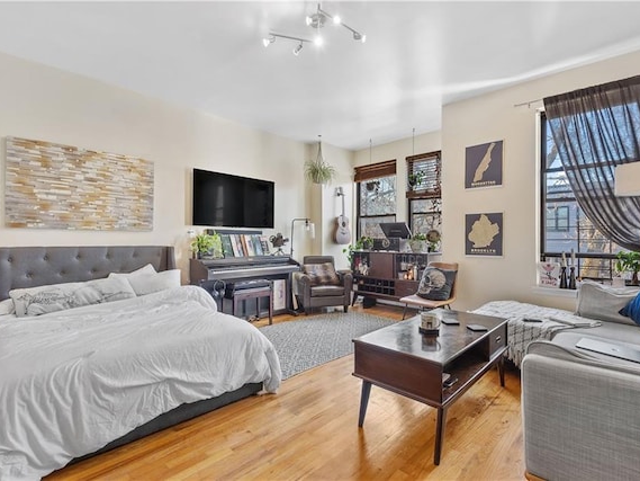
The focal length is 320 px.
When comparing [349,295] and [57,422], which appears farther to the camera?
[349,295]

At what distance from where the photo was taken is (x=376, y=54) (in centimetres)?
298

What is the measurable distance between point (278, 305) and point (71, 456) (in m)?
3.34

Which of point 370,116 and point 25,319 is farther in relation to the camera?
point 370,116

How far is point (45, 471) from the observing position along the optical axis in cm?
160

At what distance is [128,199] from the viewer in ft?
12.5

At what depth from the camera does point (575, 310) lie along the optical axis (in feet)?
10.4

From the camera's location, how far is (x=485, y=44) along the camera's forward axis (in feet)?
9.18

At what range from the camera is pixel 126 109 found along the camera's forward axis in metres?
3.78

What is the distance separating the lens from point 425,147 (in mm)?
5330

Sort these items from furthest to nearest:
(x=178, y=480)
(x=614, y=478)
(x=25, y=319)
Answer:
1. (x=25, y=319)
2. (x=178, y=480)
3. (x=614, y=478)

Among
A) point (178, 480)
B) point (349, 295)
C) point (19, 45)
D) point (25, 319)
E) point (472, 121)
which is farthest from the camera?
point (349, 295)

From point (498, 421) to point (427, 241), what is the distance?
10.2ft

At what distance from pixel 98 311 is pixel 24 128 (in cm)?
203

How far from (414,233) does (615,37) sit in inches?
135

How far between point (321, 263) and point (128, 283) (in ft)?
9.39

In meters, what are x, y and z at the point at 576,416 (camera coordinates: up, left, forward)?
(-0.67, -0.98, 1.17)

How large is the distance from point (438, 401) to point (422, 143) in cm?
459

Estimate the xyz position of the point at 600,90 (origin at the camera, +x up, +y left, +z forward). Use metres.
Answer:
(1.47, -2.75, 3.01)

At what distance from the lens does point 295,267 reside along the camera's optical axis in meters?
4.99

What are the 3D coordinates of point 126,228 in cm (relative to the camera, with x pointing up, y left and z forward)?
(14, 226, 379)

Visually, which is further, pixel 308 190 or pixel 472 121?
pixel 308 190

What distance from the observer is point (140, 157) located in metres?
3.89
